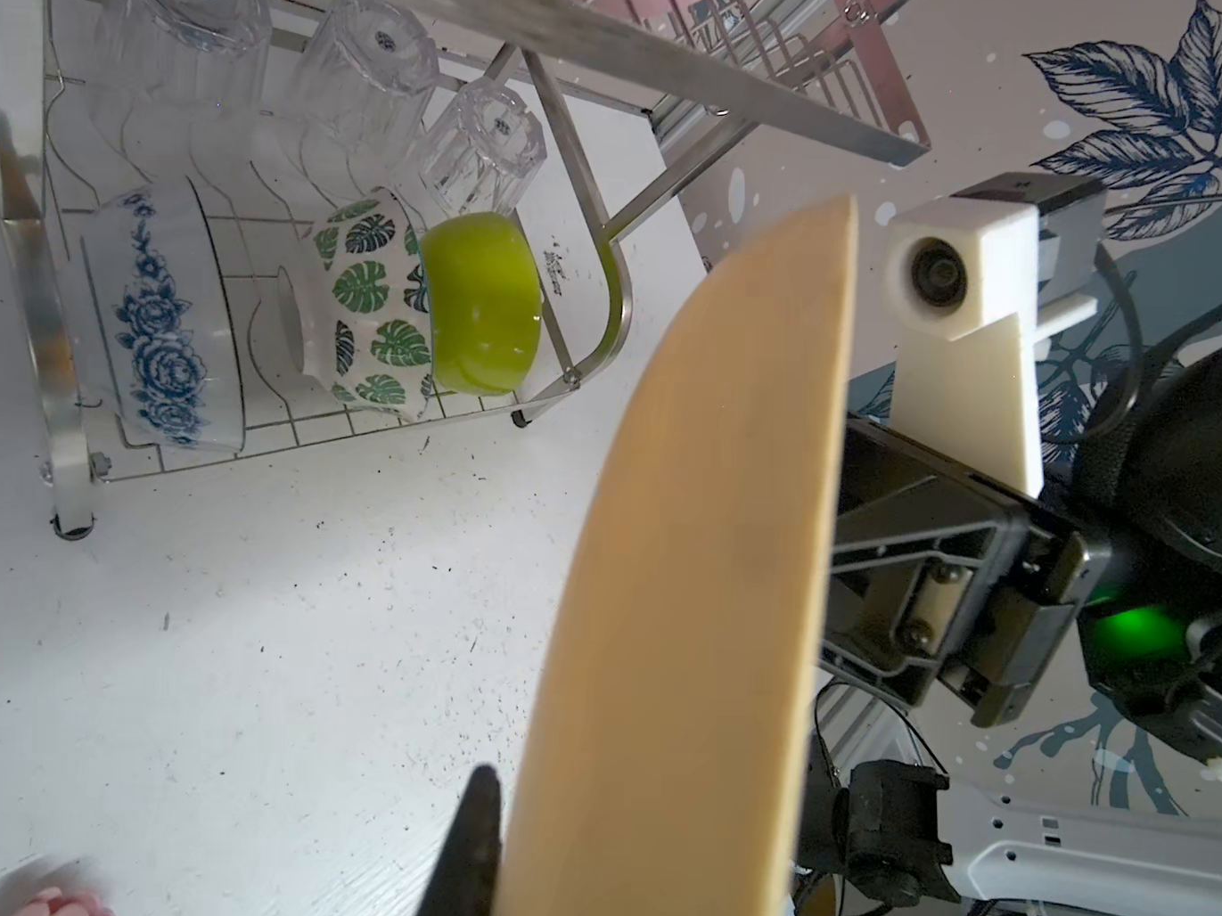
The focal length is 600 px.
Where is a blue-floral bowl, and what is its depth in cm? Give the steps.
Location: (156, 284)
Edge pixels: (102, 339), (228, 310)
Size in the image = √((228 - 102)² + (339 - 310)²) = 129 px
Real size ≈ 4.7 cm
Distance from the camera = focal length × real size / size in the image = 600 × 4.7 / 129 = 21.9 cm
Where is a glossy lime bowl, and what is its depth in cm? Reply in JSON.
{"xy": [477, 257], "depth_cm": 34.5}
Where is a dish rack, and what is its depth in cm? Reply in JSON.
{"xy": [512, 9], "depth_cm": 10.7}
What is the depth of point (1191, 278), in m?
0.525
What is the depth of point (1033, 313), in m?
0.166
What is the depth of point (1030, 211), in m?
0.154
